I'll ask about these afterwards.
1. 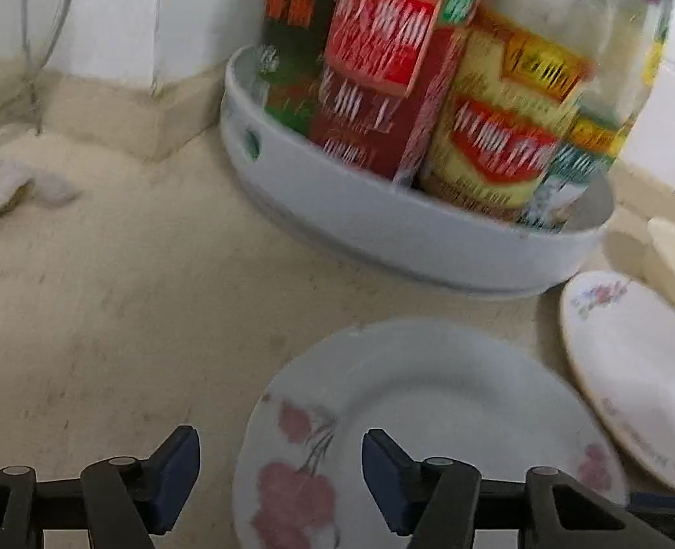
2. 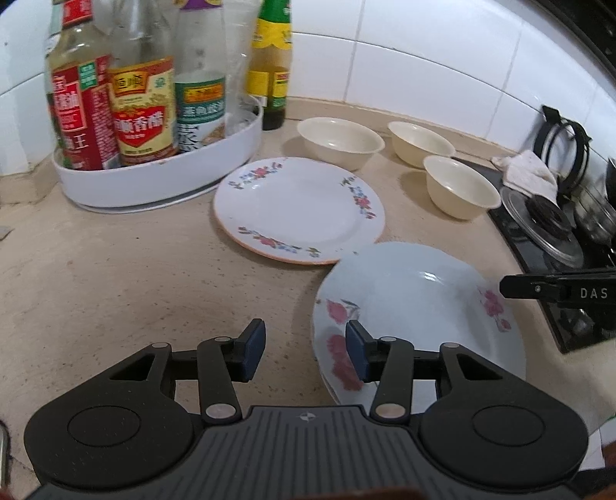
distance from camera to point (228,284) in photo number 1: 9 inches.
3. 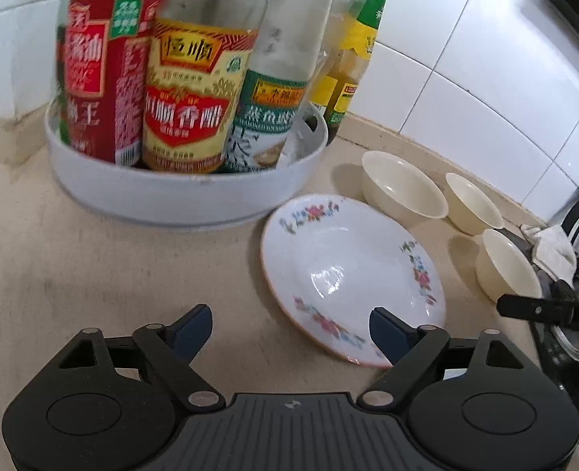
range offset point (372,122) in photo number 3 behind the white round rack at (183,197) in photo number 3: 10 inches.
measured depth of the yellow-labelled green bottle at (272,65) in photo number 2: 14 inches.
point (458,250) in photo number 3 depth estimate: 13 inches.
